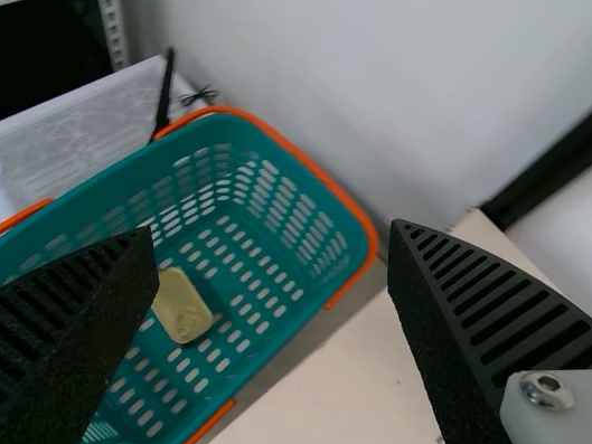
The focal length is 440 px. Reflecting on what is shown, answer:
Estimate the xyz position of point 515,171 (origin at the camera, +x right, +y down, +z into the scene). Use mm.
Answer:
(255, -58, 500)

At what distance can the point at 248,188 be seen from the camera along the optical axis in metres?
0.640

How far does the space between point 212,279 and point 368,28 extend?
0.404m

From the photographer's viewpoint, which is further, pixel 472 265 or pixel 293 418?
pixel 293 418

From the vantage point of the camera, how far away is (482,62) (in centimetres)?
46.4

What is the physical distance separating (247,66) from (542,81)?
0.523 metres

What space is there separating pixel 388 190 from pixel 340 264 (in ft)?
0.626

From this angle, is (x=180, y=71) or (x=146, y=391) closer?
(x=146, y=391)

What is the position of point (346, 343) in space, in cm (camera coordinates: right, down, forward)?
(4.7, 11.3, 40.1)

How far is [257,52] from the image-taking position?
2.476 feet

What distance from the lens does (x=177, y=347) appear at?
1.921ft

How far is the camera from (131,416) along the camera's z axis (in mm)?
537

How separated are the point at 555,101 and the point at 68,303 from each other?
47.2 centimetres

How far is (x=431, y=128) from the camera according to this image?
56.1 centimetres

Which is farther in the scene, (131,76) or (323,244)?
(131,76)

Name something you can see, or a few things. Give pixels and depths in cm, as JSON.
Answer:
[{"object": "can", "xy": [181, 306], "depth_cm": 56.2}, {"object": "basket", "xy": [326, 187], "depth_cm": 53.6}]

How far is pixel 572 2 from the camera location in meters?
0.376

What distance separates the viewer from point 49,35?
3.636 ft
